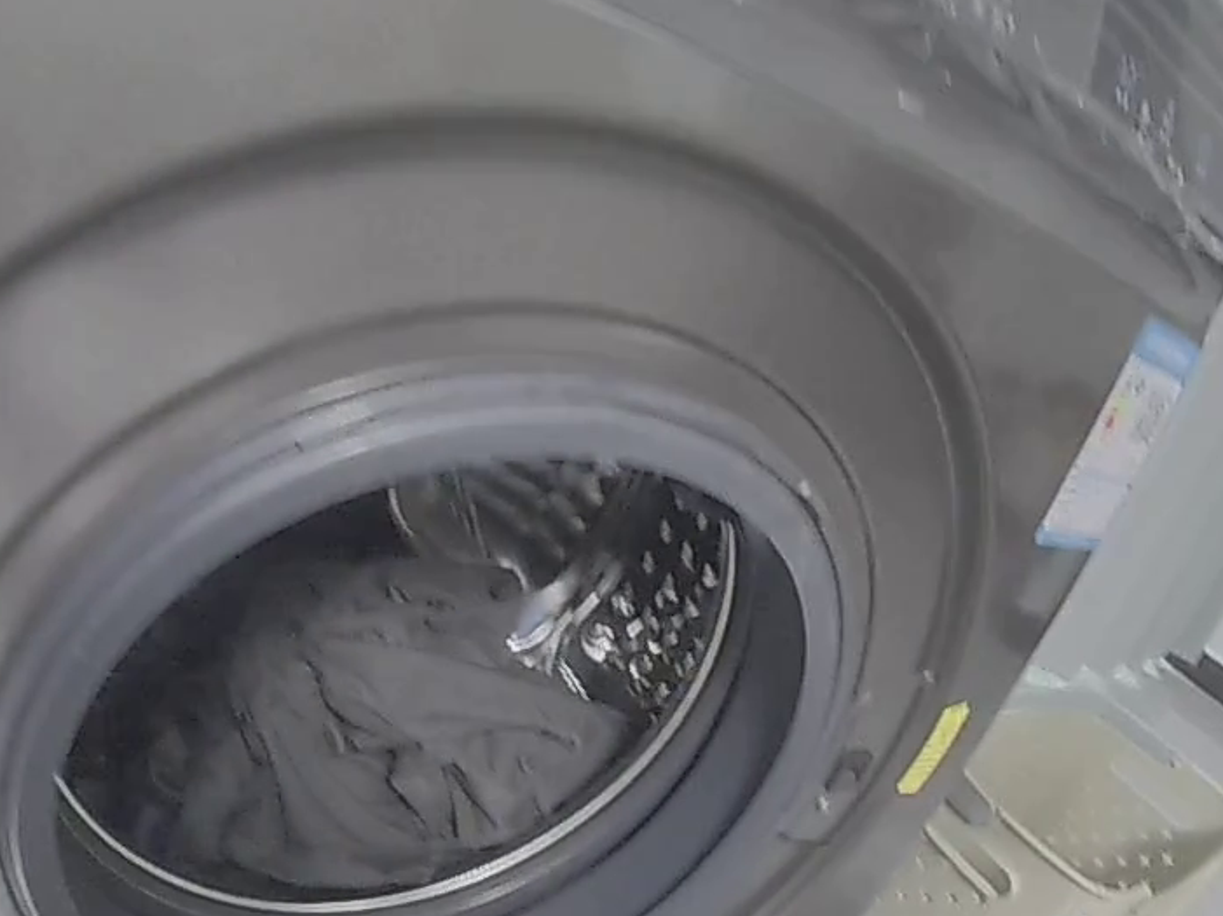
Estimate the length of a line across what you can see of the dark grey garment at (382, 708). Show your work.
Physical span ≈ 17.8 cm
Opposite edges: (372, 558), (394, 890)
Span in pixels = √((394 − 372)² + (890 − 558)²) = 333 px
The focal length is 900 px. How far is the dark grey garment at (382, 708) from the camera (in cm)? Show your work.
Distance from the camera = focal length × physical span / span in pixels = 900 × 17.8 / 333 = 48.1 cm
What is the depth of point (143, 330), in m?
0.184
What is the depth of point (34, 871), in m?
0.232
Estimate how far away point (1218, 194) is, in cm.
31.2
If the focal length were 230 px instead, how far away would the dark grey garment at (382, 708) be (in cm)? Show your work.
Distance from the camera = focal length × physical span / span in pixels = 230 × 17.8 / 333 = 12.3 cm
